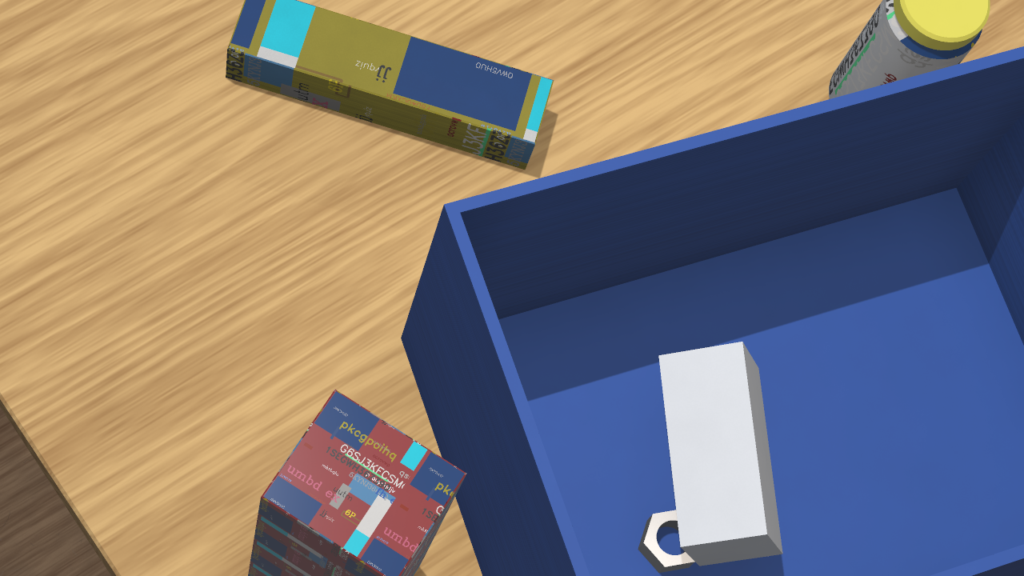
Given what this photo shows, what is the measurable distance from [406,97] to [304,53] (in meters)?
0.067

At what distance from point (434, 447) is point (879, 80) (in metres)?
0.351

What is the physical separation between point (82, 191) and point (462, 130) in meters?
0.232

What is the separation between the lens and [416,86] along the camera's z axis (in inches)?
51.95

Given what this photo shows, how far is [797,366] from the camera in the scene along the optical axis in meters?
1.338

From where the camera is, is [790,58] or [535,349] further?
[790,58]

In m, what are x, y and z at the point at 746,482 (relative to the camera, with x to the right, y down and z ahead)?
(0.132, 0.109, 1.221)

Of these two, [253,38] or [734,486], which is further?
[253,38]

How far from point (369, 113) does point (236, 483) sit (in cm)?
24.5

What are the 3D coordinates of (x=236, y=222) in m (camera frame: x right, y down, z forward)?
(-0.167, -0.040, 1.318)

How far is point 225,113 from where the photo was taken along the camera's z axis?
1341mm

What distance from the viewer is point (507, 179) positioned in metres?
1.354

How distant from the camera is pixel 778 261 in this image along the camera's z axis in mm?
1359

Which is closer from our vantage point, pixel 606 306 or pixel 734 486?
pixel 734 486

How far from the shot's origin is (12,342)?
1273 mm

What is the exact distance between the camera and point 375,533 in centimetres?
104.6

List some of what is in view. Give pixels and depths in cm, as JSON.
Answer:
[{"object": "box", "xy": [389, 78], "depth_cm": 131.8}, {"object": "nut", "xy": [654, 549], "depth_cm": 126.8}]

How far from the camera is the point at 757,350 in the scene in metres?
1.338
